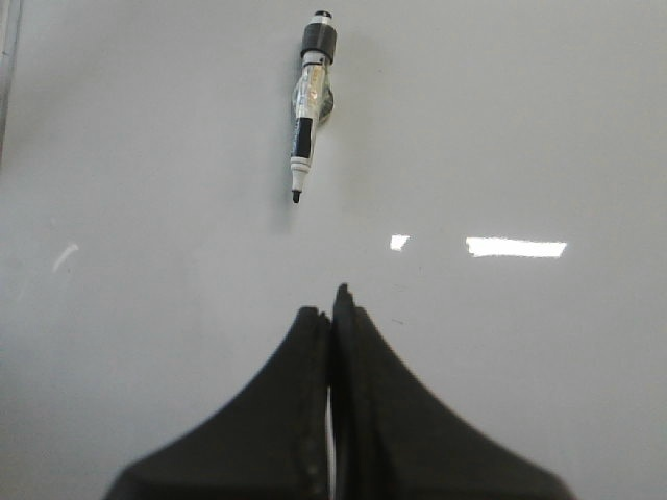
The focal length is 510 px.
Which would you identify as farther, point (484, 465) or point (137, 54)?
point (137, 54)

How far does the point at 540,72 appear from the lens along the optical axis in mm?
362

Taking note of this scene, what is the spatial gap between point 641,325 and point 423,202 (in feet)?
0.544

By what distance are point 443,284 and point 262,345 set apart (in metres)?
0.133

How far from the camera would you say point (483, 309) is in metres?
0.351

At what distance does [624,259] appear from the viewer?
0.349m

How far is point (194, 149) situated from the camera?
0.367 metres

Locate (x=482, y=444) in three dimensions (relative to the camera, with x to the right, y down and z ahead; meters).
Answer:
(0.019, 0.028, 0.067)

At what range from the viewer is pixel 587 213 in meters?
0.353

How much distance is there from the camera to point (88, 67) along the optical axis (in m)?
0.377

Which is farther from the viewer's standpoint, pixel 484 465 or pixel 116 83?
pixel 116 83

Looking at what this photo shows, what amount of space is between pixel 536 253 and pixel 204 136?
0.246 meters

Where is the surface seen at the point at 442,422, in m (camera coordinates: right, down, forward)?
(0.015, 0.028, 0.073)

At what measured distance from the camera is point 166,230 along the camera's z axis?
36.4 centimetres

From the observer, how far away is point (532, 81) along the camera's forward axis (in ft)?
1.187

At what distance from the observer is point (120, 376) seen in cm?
36.0

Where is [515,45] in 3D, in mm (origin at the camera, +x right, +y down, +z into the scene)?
(128, -129, 364)

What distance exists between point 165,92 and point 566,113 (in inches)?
11.24

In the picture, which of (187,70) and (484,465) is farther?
(187,70)

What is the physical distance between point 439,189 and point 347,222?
0.068 meters

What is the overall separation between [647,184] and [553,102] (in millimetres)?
85
